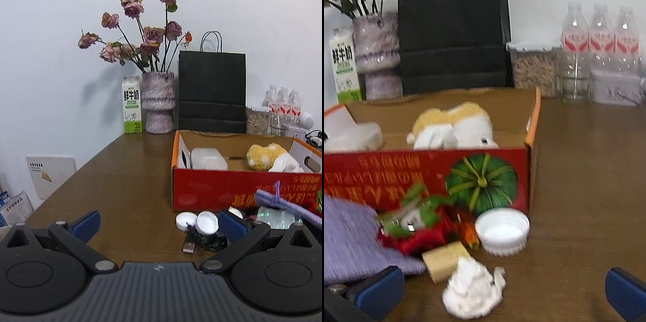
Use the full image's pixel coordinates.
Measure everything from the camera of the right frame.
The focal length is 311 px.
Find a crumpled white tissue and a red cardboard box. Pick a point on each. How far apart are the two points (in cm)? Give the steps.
Crumpled white tissue: pixel (472, 289), depth ~ 18.8 cm
Red cardboard box: pixel (389, 170), depth ~ 25.2 cm
Difference in the image plane ~ 11.3 cm
Depth difference = 25.2 - 18.8 = 6.4 cm
Straight-line distance = sqrt(difference in the image plane**2 + depth difference**2) = sqrt(11.3**2 + 6.4**2) = 13.0 cm
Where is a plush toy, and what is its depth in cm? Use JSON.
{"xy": [455, 128], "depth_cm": 34.9}
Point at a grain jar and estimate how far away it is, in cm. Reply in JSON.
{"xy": [535, 66], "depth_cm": 63.6}
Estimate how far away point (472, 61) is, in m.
0.643
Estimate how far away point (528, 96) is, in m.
0.430
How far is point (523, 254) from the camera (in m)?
0.236
